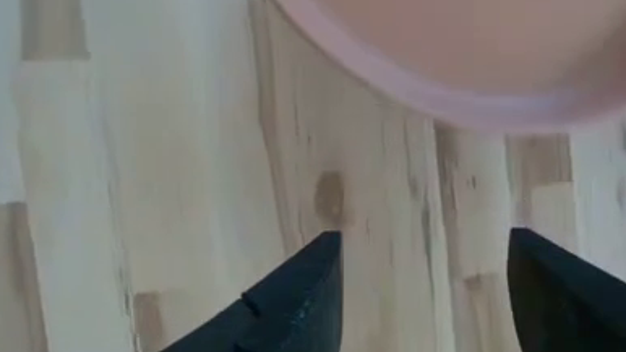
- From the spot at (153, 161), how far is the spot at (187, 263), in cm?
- 5.8 cm
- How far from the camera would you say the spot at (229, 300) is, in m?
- 0.302 m
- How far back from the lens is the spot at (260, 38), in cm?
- 29.5 cm
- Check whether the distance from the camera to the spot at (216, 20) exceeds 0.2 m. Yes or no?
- yes
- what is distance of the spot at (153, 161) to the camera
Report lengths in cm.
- 29.4 cm
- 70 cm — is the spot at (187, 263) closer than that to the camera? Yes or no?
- yes
